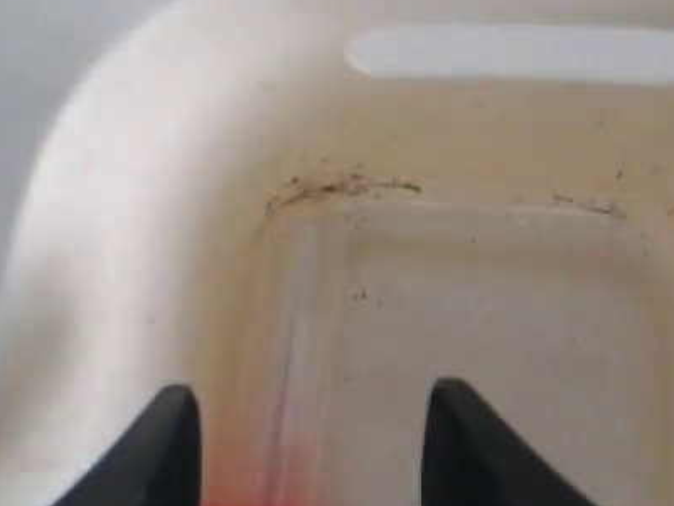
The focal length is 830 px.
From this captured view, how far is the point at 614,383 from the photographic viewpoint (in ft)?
0.848

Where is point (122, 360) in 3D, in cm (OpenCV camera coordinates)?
(-4.7, 2.4, 18.3)

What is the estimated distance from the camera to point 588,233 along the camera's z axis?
0.267m

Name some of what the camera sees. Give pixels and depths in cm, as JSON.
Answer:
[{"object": "orange-capped tube", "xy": [280, 434], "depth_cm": 26.5}]

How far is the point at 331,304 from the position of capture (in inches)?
10.70

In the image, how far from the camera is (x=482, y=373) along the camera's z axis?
26.3 cm

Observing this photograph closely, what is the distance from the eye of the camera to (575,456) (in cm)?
25.6

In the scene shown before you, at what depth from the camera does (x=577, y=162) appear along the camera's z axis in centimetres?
23.7

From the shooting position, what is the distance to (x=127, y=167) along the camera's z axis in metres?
0.165

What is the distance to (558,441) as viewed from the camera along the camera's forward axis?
25.7cm

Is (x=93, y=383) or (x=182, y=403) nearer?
(x=182, y=403)

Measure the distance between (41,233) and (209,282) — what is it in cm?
9.8

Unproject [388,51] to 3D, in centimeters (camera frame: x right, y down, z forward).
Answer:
(1.1, -4.3, 17.6)

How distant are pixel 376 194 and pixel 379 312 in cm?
3.9

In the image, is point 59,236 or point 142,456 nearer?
point 142,456

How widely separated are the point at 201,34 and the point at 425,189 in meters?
0.133

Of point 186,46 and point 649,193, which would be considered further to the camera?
point 649,193
